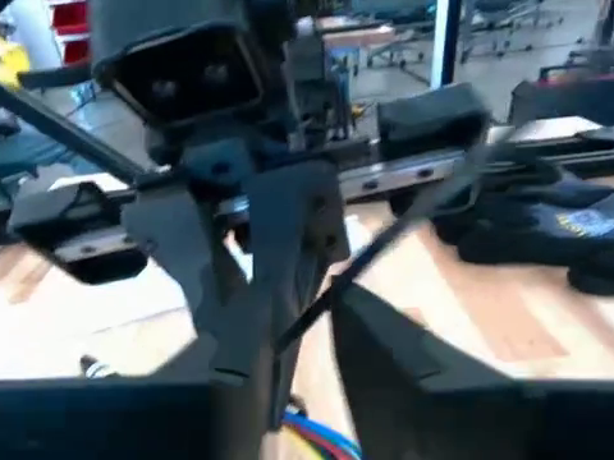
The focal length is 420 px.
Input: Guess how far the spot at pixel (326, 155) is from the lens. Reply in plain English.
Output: The spot at pixel (326, 155) has a depth from the camera of 6.1 in.
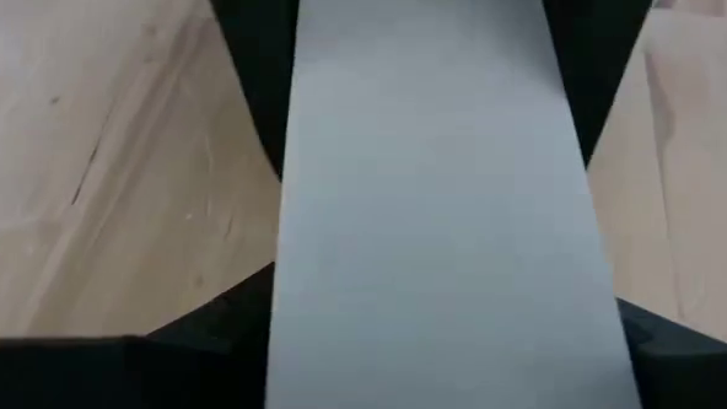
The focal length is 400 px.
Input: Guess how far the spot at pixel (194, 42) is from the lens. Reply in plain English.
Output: The spot at pixel (194, 42) has a depth from the camera of 6.1 in.
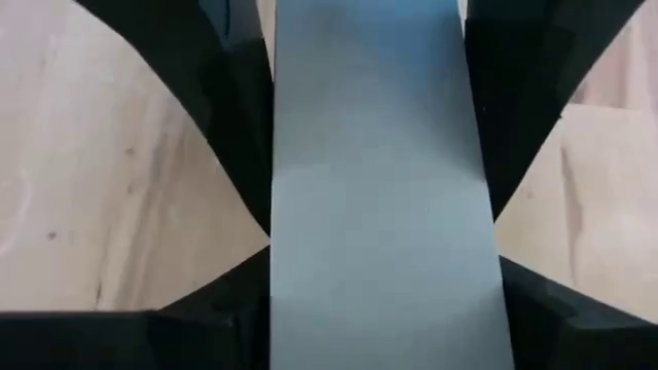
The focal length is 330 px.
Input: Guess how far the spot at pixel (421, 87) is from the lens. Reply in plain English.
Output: The spot at pixel (421, 87) has a depth from the camera of 3.1 in.
